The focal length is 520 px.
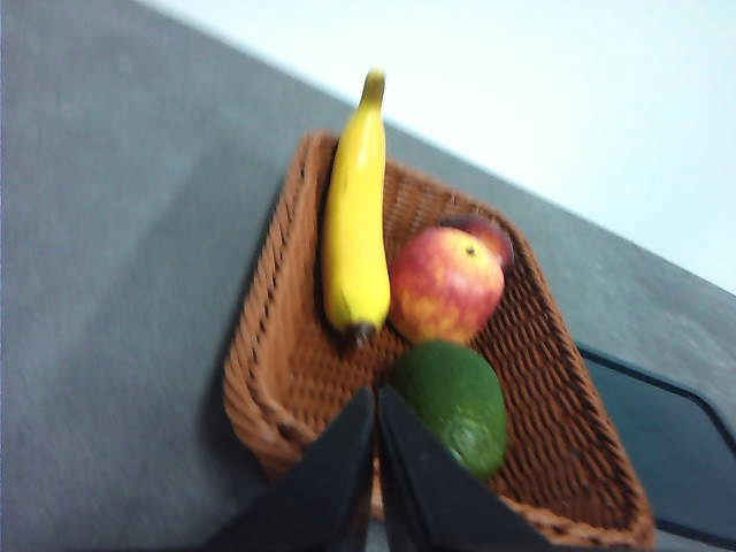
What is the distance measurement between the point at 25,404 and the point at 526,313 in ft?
0.938

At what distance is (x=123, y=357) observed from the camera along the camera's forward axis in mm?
234

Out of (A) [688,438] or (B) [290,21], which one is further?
(B) [290,21]

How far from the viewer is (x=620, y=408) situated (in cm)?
42.1

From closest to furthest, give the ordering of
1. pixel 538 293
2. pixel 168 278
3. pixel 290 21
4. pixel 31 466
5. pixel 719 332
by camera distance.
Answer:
pixel 31 466
pixel 168 278
pixel 538 293
pixel 290 21
pixel 719 332

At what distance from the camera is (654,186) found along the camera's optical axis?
774 mm

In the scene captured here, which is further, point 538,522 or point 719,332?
point 719,332

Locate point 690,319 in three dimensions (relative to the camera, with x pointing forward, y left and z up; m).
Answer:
(0.683, -0.408, -0.055)

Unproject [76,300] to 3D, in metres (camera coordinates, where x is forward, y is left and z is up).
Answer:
(0.244, 0.140, -0.011)

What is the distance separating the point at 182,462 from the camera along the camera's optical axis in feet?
0.695

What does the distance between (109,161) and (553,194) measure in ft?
2.034

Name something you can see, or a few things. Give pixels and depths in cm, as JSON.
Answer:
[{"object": "brown wicker basket", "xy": [289, 381], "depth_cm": 25.9}, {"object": "dark green avocado", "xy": [457, 405], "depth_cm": 22.9}, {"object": "yellow banana", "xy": [354, 220], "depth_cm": 32.1}, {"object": "red apple", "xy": [445, 284], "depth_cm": 29.9}]

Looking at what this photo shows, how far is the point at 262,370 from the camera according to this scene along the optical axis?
189 millimetres

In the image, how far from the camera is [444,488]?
79 mm

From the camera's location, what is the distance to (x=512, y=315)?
1.195 feet

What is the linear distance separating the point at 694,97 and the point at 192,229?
68.5 cm

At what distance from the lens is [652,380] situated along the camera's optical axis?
485 millimetres

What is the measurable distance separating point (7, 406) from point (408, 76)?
0.589m
